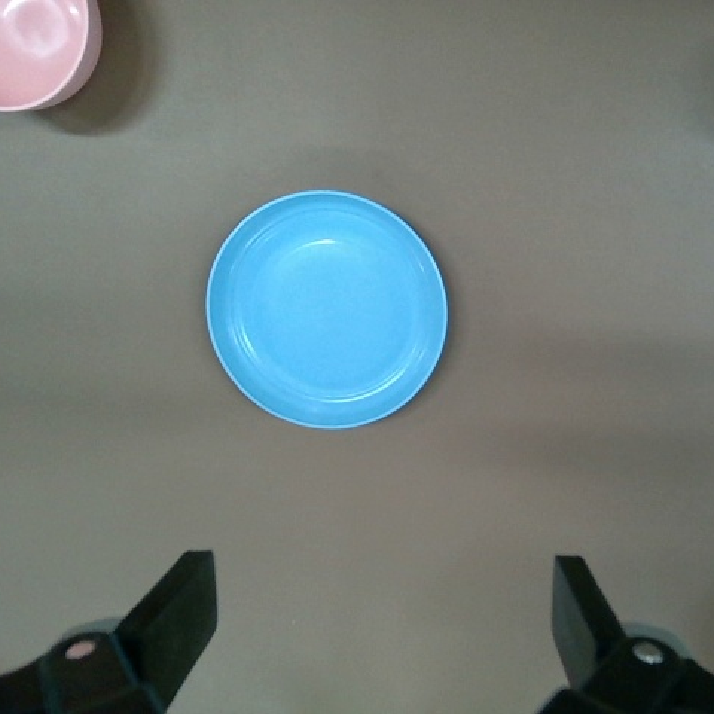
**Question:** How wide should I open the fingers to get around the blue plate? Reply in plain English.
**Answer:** The width of the blue plate is 0.200 m.

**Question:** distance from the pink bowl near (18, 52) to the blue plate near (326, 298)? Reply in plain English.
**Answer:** Measured point to point, the pink bowl near (18, 52) and the blue plate near (326, 298) are 0.298 m apart.

